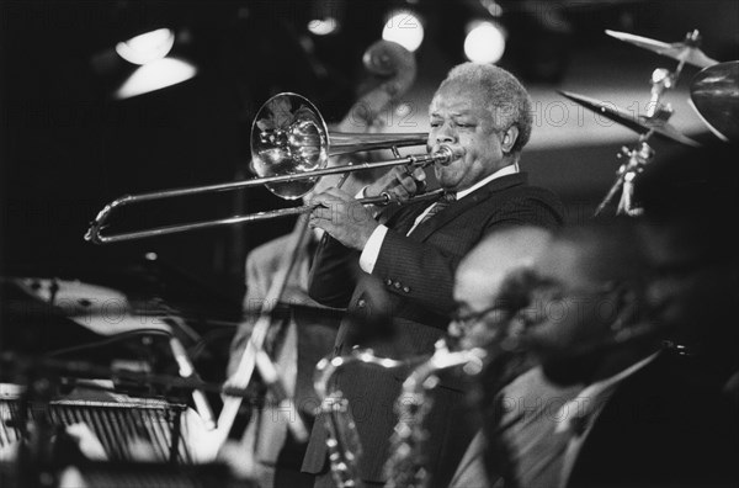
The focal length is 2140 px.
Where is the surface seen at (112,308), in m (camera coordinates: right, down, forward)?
(-0.61, 0.15, 5.05)

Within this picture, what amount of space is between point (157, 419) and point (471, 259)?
2208 mm

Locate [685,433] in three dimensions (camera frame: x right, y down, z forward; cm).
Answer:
(95, 57, 646)

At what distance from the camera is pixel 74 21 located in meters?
10.2

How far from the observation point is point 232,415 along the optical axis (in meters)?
7.99

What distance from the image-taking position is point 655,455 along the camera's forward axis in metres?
6.50

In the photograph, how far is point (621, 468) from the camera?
656 centimetres

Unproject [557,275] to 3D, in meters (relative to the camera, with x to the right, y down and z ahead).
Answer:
(0.34, 0.06, 3.92)

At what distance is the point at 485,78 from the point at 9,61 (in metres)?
4.11

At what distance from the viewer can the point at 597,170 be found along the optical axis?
31.2ft

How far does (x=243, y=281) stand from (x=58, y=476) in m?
5.17

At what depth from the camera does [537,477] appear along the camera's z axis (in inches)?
229

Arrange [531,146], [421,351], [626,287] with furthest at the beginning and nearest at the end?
1. [531,146]
2. [421,351]
3. [626,287]

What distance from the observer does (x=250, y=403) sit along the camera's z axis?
22.0 ft

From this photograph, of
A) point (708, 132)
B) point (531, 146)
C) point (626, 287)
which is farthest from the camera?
point (531, 146)

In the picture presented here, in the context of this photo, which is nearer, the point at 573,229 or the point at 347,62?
the point at 573,229

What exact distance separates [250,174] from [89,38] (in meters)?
1.20

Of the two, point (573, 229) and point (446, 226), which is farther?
point (446, 226)

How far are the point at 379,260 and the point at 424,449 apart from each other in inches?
27.4

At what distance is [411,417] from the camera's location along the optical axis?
15.5ft

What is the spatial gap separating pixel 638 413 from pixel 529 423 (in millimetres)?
796

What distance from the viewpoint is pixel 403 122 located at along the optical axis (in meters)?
10.7
